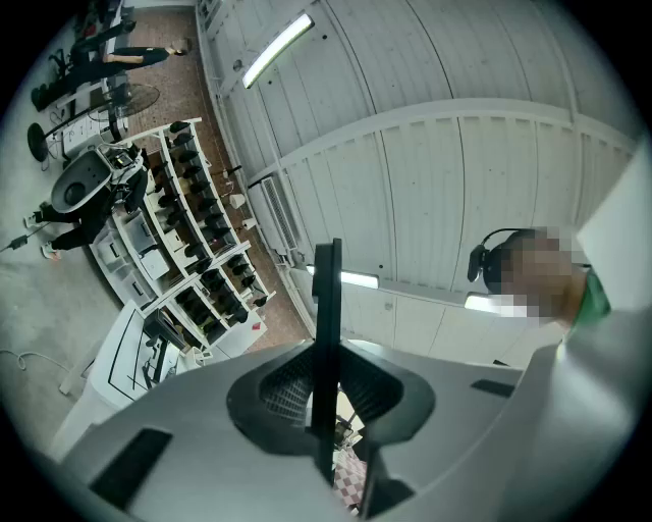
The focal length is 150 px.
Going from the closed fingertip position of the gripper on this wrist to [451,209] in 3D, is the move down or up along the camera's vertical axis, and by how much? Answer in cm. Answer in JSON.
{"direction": "up", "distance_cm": 59.4}

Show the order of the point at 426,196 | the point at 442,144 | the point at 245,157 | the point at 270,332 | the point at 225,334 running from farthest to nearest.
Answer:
the point at 270,332, the point at 245,157, the point at 225,334, the point at 426,196, the point at 442,144

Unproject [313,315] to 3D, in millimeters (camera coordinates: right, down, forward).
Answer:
(-377, 1623, 4588)

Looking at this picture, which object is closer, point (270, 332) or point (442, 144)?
point (442, 144)

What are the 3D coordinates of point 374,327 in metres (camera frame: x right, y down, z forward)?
(1.023, 1.361, 3.006)

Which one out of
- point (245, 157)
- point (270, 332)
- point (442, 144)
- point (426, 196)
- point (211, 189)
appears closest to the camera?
point (442, 144)

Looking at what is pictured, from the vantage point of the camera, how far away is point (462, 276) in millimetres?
1470

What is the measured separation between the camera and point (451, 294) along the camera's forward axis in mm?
1660

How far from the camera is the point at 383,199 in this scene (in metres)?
1.677

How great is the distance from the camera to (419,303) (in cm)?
187.4

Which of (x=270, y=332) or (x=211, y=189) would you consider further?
(x=270, y=332)

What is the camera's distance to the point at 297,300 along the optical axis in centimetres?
365.5

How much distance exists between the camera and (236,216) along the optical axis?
272.3 cm

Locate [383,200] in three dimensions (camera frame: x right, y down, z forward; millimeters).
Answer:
(686, -741, 1684)

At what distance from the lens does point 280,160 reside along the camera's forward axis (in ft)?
6.762

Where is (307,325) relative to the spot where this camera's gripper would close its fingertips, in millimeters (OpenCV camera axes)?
(-516, 1690, 3963)

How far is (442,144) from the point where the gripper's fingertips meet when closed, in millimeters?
1806

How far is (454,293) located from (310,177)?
2.605 meters

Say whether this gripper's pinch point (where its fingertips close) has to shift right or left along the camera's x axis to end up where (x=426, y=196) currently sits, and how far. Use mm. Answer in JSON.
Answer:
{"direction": "right", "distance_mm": 1039}

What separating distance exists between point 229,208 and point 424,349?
14.910ft

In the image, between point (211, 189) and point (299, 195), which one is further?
point (299, 195)

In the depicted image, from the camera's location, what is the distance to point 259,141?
232.3cm

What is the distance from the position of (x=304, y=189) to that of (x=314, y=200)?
10.41 inches

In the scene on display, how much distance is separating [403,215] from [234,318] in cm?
287.4

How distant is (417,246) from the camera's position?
168.9 centimetres

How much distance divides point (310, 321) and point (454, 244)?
377.0cm

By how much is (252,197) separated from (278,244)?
3.617 feet
